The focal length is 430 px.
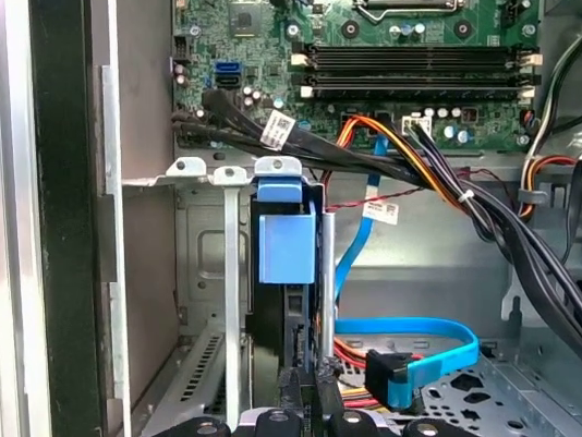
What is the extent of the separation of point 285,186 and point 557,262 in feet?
0.524

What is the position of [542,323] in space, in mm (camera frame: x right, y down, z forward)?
(152, 64, 264)

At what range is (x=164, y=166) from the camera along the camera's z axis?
27.3 cm

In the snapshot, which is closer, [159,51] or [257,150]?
[257,150]

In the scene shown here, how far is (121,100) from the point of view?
20.7cm

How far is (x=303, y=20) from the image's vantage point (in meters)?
0.288

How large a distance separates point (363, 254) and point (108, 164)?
215mm

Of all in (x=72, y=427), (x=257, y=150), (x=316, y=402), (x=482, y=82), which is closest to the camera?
(x=316, y=402)

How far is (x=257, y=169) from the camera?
0.158 metres

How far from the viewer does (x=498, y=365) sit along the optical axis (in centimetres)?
30.8

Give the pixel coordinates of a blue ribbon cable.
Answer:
[412,326]

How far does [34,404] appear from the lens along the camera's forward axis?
34.2cm

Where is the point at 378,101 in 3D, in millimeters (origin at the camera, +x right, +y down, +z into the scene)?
(59, -78, 290)

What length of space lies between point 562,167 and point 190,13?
25.3 centimetres

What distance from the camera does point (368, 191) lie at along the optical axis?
258mm

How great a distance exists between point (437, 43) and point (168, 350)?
270mm

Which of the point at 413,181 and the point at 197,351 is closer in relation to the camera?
the point at 413,181

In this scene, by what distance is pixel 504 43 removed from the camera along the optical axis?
289 millimetres
